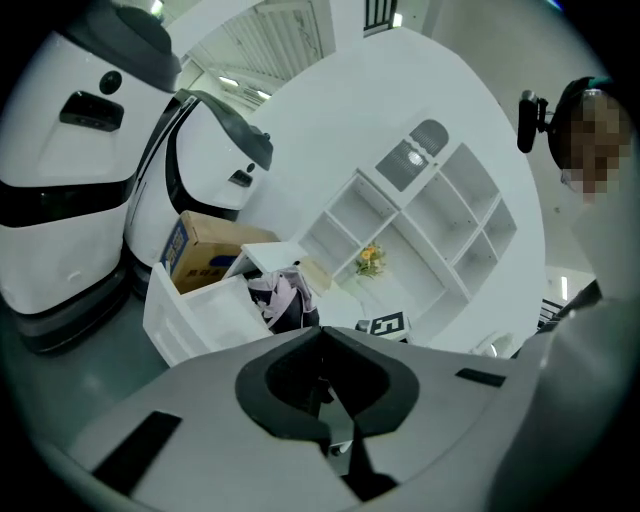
the drawer near x=200, y=317 distance from the spot at pixel x=351, y=214	95 centimetres
closest between the drawer near x=200, y=317 and the spot at pixel x=302, y=161	The drawer near x=200, y=317
the spot at pixel x=185, y=254 distance to camera	40 centimetres
